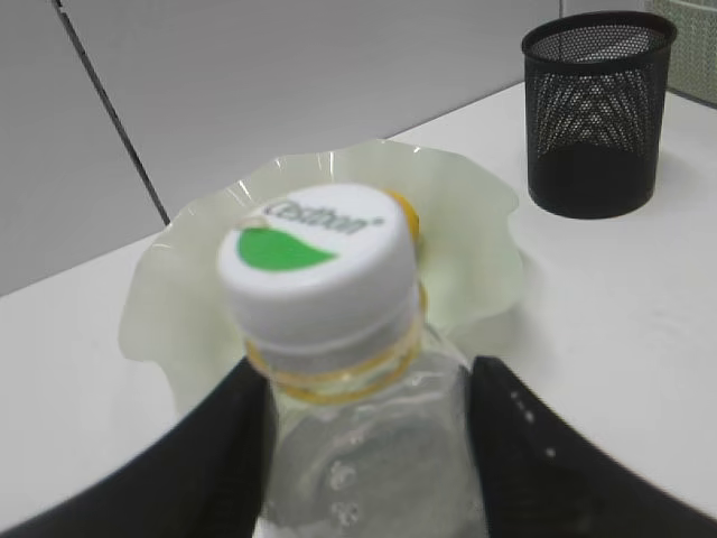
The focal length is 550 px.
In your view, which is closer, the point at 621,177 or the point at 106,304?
the point at 621,177

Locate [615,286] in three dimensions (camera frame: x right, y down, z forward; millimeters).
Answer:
(132, 19, 285)

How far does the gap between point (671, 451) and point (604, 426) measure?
0.080 feet

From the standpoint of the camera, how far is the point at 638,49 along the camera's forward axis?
317 millimetres

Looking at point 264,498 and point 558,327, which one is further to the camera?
point 558,327

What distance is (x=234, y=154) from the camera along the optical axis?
43.6cm

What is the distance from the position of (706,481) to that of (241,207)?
10.70 inches

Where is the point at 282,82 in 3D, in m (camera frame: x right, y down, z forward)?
(-0.058, -0.129, 0.426)

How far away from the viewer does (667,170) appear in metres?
0.35

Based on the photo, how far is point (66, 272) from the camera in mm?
419

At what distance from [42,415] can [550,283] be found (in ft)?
0.93

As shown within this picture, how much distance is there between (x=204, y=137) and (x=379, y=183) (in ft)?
0.51

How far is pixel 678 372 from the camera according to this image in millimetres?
238

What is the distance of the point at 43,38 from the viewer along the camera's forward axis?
349 millimetres

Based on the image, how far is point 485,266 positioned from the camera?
27.0 centimetres

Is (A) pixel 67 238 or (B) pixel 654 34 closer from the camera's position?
(B) pixel 654 34

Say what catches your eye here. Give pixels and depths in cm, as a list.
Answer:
- bottle (359, 450): 10.1 cm

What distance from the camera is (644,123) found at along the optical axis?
302mm
